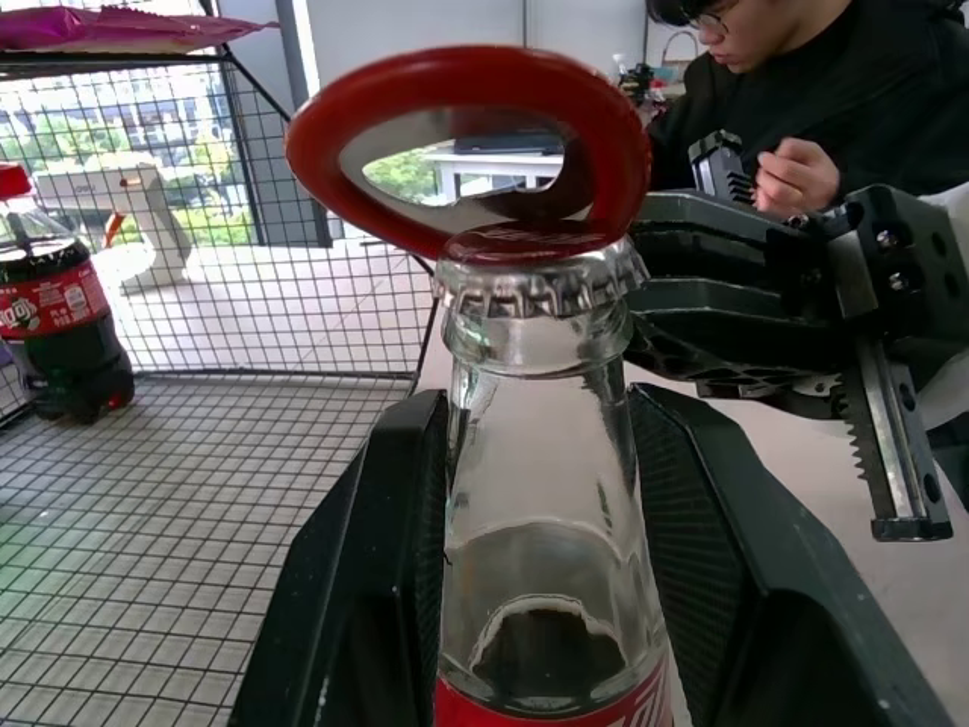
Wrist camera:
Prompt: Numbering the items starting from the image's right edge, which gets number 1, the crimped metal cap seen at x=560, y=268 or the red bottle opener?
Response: the crimped metal cap

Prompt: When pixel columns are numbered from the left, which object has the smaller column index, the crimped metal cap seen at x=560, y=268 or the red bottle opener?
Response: the red bottle opener

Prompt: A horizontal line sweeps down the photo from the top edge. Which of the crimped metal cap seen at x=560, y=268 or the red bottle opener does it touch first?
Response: the red bottle opener

